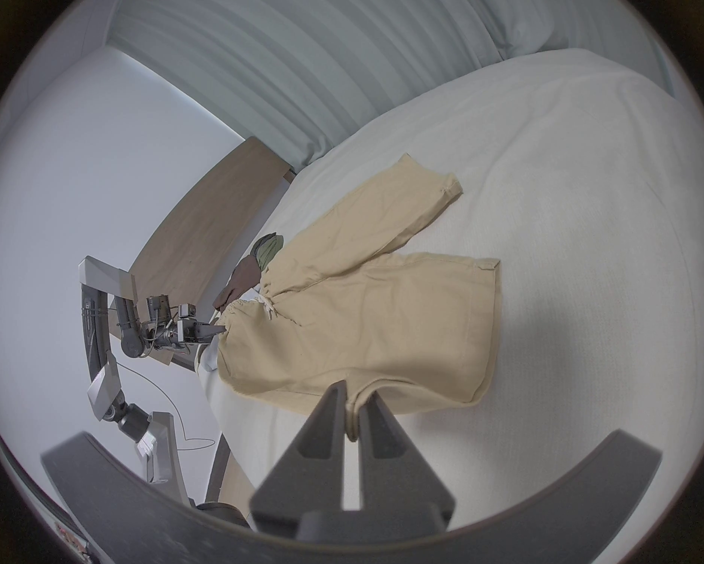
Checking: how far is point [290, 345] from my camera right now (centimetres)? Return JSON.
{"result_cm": 27.0}
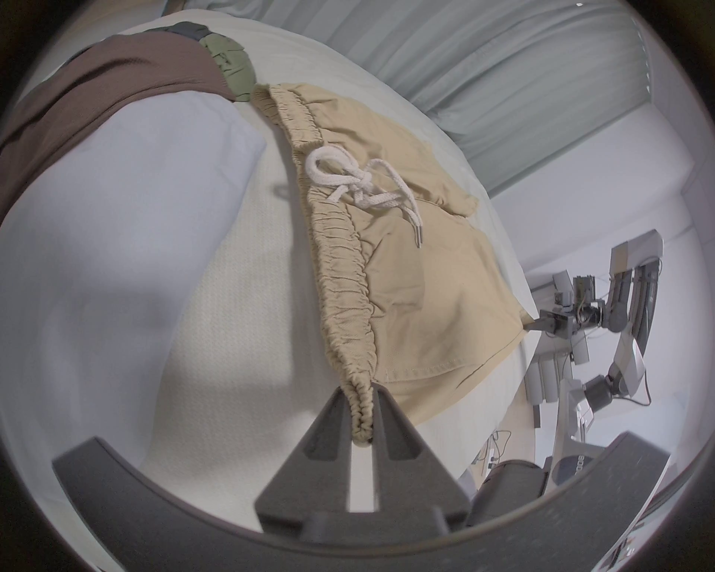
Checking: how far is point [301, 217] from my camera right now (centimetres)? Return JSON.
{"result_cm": 13.4}
